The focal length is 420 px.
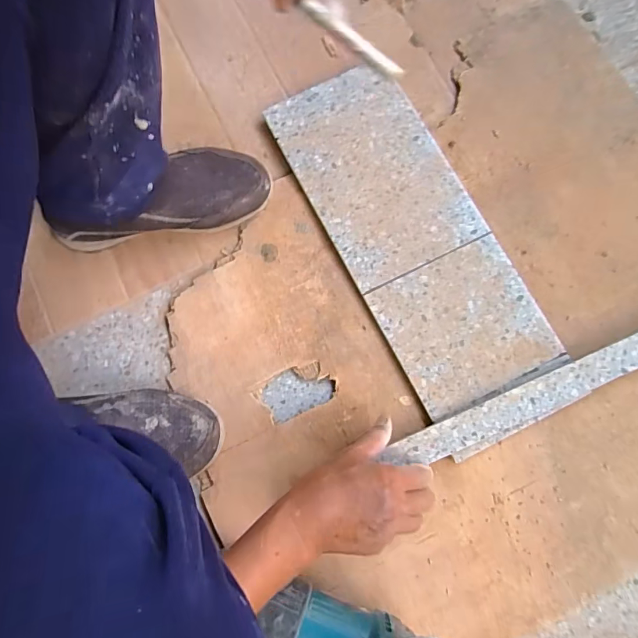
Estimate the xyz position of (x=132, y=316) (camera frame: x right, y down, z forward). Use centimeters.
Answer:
(-23.1, -0.3, 52.6)

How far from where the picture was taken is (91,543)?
13.9 centimetres

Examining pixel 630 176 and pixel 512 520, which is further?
pixel 630 176

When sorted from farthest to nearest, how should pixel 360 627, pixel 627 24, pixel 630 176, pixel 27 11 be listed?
pixel 627 24 > pixel 630 176 > pixel 360 627 > pixel 27 11

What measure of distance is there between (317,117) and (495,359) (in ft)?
1.226

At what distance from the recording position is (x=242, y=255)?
0.525 metres

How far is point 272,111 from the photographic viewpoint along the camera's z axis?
554mm

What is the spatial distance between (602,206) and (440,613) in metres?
0.503

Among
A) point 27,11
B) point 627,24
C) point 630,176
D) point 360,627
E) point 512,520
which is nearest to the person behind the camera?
point 27,11

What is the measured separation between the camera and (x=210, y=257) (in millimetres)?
537

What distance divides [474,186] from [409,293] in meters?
0.169

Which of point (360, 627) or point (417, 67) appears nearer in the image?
point (360, 627)

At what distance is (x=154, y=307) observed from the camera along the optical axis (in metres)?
0.525

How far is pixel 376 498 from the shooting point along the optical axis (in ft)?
1.216

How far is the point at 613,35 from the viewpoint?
59.0 cm

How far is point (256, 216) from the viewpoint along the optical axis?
536 millimetres

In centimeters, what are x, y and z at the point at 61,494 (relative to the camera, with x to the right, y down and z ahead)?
(-9.0, 6.2, 14.9)

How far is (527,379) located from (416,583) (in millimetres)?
250

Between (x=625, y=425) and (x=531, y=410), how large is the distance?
0.114 m

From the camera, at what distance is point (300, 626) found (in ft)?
1.277

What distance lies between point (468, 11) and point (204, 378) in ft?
2.035

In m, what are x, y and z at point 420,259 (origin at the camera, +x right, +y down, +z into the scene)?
(0.122, -0.071, 0.508)

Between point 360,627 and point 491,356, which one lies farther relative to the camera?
point 491,356
